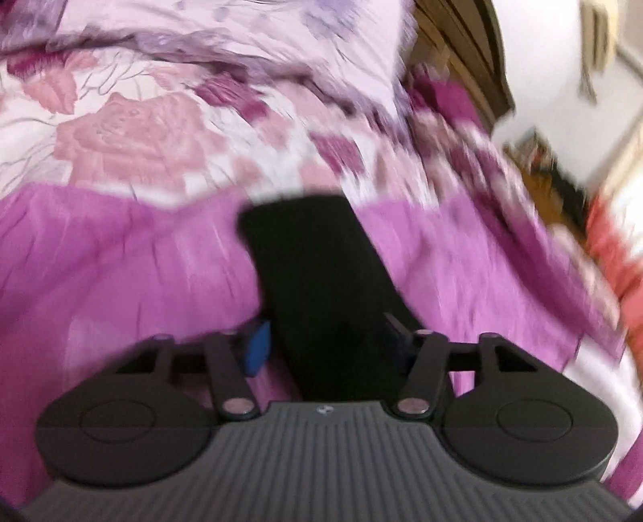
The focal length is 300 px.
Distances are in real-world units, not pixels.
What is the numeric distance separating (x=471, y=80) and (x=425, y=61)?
37.3 centimetres

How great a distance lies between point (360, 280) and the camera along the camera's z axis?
0.186 metres

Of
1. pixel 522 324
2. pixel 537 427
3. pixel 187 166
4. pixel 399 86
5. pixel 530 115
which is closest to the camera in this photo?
pixel 537 427

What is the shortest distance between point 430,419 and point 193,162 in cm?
20.0

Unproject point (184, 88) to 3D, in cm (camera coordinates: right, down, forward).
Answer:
(-13.3, -15.0, 22.8)

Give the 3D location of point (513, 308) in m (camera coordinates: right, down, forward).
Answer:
(0.331, 0.105, 0.447)

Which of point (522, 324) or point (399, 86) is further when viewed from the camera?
point (399, 86)

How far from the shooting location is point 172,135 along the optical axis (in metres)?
0.187

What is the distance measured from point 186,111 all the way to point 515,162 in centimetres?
238.2

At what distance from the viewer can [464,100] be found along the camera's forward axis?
0.791 metres

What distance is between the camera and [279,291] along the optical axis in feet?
0.546

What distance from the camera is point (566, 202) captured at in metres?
1.717

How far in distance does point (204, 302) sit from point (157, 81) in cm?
21.5

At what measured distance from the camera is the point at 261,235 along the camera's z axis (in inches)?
7.29

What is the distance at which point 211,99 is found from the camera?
0.801 feet

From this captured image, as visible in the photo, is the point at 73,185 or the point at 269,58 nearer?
the point at 73,185

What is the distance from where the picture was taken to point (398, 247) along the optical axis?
0.307 meters

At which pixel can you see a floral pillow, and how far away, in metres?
(248, 30), 0.342 metres
